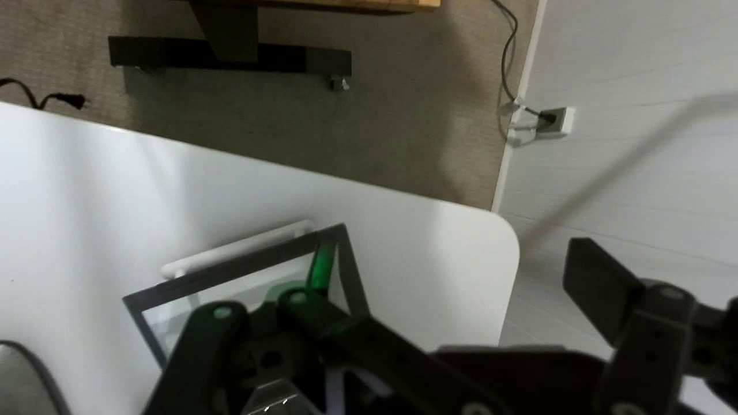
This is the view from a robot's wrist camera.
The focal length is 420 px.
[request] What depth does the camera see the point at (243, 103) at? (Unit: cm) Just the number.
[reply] 131.8
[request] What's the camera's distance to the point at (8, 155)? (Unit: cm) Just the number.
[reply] 48.8
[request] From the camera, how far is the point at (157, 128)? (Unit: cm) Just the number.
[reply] 126.4
